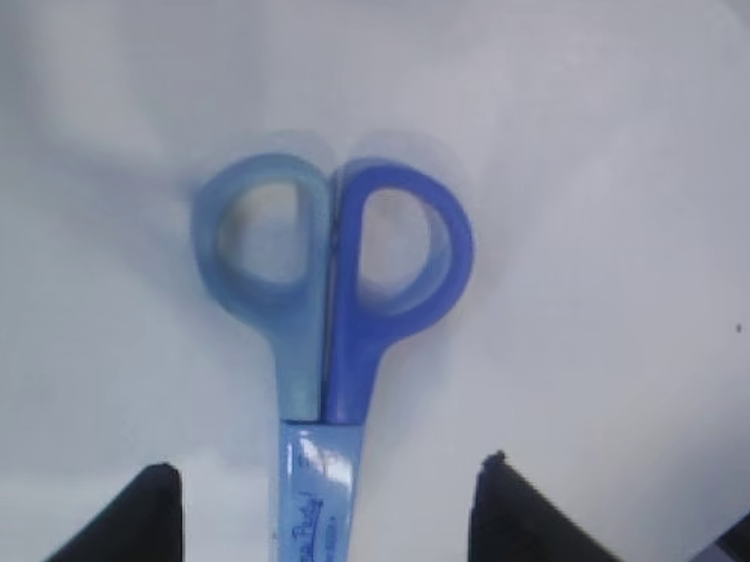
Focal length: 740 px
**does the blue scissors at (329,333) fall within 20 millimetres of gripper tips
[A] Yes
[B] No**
[B]

